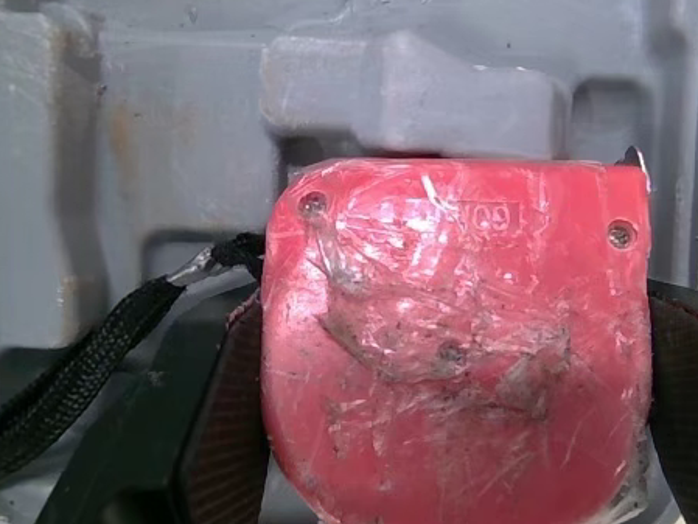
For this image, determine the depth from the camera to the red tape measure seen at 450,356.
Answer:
Around 7.9 cm.
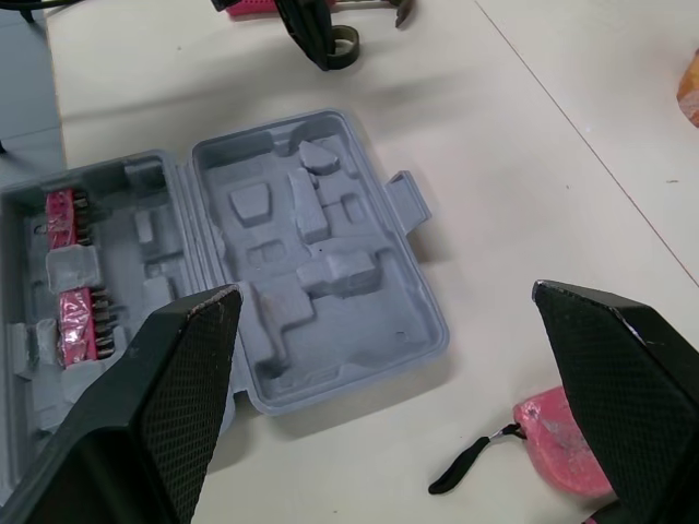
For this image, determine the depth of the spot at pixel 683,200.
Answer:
Around 32.1 cm.
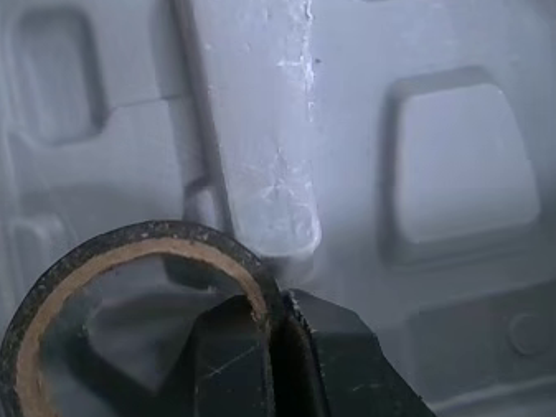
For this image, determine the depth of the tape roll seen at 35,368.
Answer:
Around 8.8 cm.
